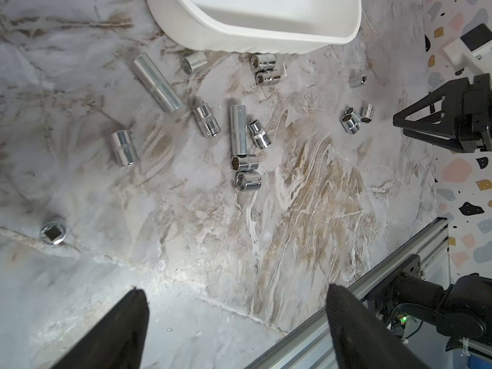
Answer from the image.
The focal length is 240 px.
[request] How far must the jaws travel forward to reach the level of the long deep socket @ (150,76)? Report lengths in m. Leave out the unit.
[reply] 0.140
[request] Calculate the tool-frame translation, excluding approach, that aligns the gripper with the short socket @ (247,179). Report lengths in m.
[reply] right 0.010, down 0.035
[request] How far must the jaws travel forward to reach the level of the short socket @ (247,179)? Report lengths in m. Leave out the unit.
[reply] 0.149
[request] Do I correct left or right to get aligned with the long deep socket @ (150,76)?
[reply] left
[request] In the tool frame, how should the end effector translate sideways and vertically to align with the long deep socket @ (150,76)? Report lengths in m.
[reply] left 0.070, up 0.060
